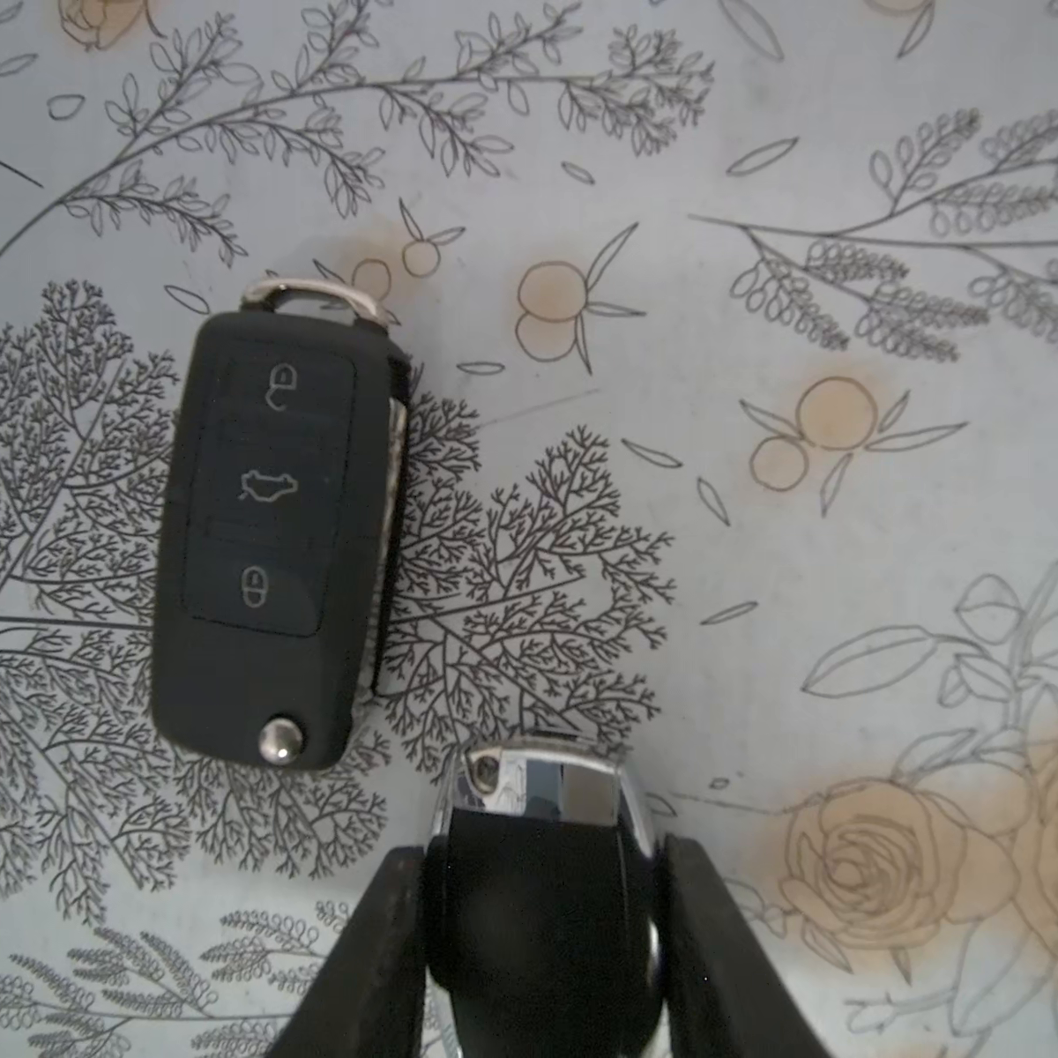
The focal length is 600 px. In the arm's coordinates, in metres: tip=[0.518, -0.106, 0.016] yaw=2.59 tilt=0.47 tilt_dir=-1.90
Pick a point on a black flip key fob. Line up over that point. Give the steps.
Black flip key fob: pixel (271, 531)
Where the gripper would land: (537, 869)
Gap right in the image ~ -0.035 m
Gap up in the image ~ 0.051 m
Image right, in the arm's axes = (cos(yaw), sin(yaw)) = (cos(2.59), sin(2.59)) = (-0.852, 0.524)
Image up, in the arm's axes = (-sin(yaw), cos(yaw)) = (-0.524, -0.852)
Move = gap right * image right + gap up * image up = -0.035 * (-0.852, 0.524) + 0.051 * (-0.524, -0.852) = (0.003, -0.062) m
Target = tip + move = (0.518, -0.106) + (0.003, -0.062) = (0.521, -0.168) m
Length of the move = sqrt(0.003**2 + (-0.062)**2) = 0.062 m
Lined up before the move (within 0.02 m)? 0.062 >= 0.02, so no
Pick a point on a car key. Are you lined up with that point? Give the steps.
Car key: pixel (537, 793)
Where the gripper would land: (537, 869)
Gap right in the image ~ 0.001 m
Gap up in the image ~ 0.015 m
Image right, in the arm's axes = (cos(yaw), sin(yaw)) = (cos(2.59), sin(2.59)) = (-0.852, 0.524)
Image up, in the arm's axes = (-sin(yaw), cos(yaw)) = (-0.524, -0.852)
Move = gap right * image right + gap up * image up = 0.001 * (-0.852, 0.524) + 0.015 * (-0.524, -0.852) = (-0.009, -0.012) m
Target = tip + move = (0.518, -0.106) + (-0.009, -0.012) = (0.509, -0.118) m
Length of the move = sqrt((-0.009)**2 + (-0.012)**2) = 0.015 m
Lined up (within 0.02 m)? 0.015 < 0.02, so yes
